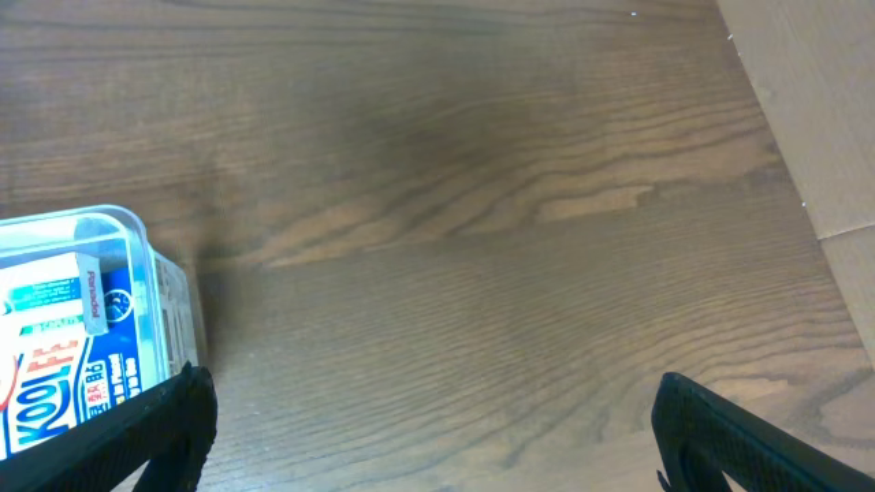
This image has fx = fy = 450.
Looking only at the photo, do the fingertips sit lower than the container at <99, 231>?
Yes.
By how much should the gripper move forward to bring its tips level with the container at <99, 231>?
Something like 16.1 cm.
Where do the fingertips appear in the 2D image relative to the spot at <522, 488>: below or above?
The fingertips appear above the spot at <522, 488> in the 2D image.
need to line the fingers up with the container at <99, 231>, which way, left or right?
Easy: left.
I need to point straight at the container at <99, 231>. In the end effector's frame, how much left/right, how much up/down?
It's 19.4 cm to the left and 2.8 cm down in the gripper's frame.
